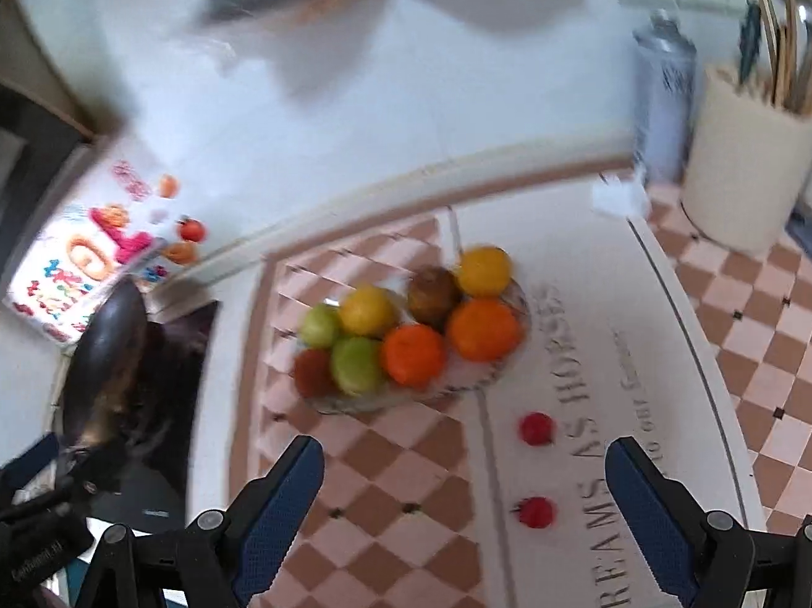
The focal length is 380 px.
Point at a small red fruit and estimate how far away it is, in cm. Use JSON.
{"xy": [536, 510], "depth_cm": 29.6}
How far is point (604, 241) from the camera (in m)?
0.44
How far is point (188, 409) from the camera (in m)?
0.47
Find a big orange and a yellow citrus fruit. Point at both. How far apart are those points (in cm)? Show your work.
Big orange: at (484, 329), depth ≈ 35.6 cm
Yellow citrus fruit: at (484, 268), depth ≈ 37.1 cm
Gap in the image plane ≈ 6.0 cm
Depth gap = 37.1 − 35.6 = 1.5 cm
Total distance = √(gap in the image plane² + depth gap²) = √(6.0² + 1.5²) = 6.2 cm
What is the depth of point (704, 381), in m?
0.33
